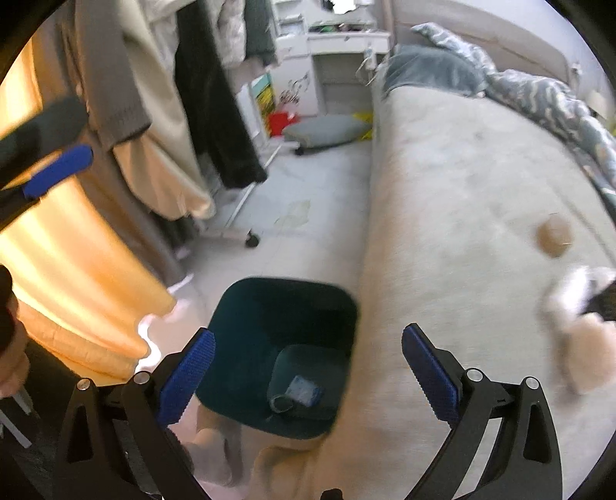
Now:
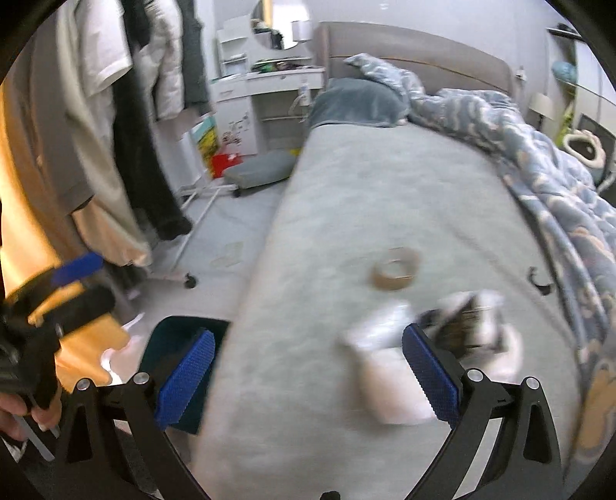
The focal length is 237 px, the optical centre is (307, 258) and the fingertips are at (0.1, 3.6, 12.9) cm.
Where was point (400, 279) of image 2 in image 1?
[564, 246]
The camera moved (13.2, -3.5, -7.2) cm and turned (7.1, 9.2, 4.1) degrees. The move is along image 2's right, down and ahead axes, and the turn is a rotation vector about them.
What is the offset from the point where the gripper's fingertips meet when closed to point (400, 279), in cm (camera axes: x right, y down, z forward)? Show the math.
Same point in image 1: (564, 246)
Lens distortion: too large to triangulate
Depth ~ 23.9 cm
Right of the camera ~ 9.9 cm
Down from the camera ~ 2.2 cm
From the fingertips = (right, down, depth) - fingertips = (9.9, 2.2, 23.9) - (0.1, 3.6, 12.9) = (9.8, -1.4, 11.0) cm
Between the fingers? no
